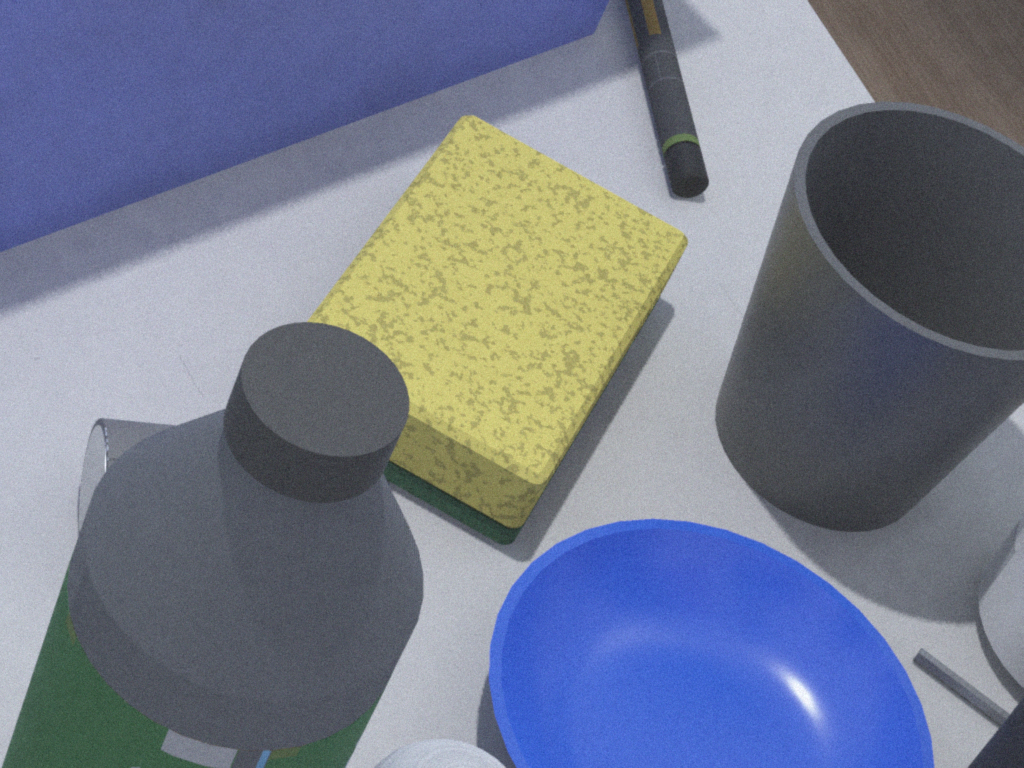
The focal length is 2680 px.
The spot at (863, 476) to the cup at (852, 366), how far? Reply in plain English. Answer: It comes to 1.6 inches.
Less than 30 inches between the lens and the cup at (852, 366)? (Y/N) Answer: Y
Is the spot at (308, 82) less than 56 inches out from the lens? (Y/N) Answer: Y
What's the depth of the bottle at (237, 577) in this frame? Reply in plain English. Answer: Depth: 18.4 inches.
depth of the sponge at (500, 317)
Reply in plain English. Answer: Close to 26.7 inches.
what depth is the spot at (106, 562) at
Reply in plain English. Answer: The spot at (106, 562) sits about 18.9 inches away.
Need depth of the spot at (758, 303) from the camera. Reply in plain English. Answer: Close to 26.8 inches.
